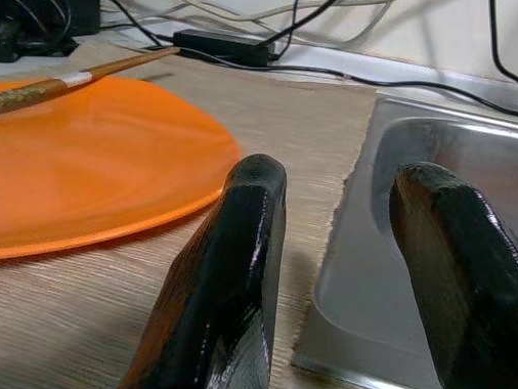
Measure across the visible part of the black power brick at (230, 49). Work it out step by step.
True size ≈ 14.1 cm
Edges: (172, 41), (272, 55)
Size in pixels = √((272 - 172)² + (55 - 41)²) = 101 px
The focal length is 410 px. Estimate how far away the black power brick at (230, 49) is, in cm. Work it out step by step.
Distance = focal length · true size / size in pixels = 410 · 14.1 / 101 = 57.2 cm
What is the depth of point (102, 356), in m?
0.122
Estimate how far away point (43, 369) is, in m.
0.116
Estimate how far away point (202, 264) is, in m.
0.062
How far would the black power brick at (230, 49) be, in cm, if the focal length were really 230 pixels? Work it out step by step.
Distance = focal length · true size / size in pixels = 230 · 14.1 / 101 = 32.1 cm
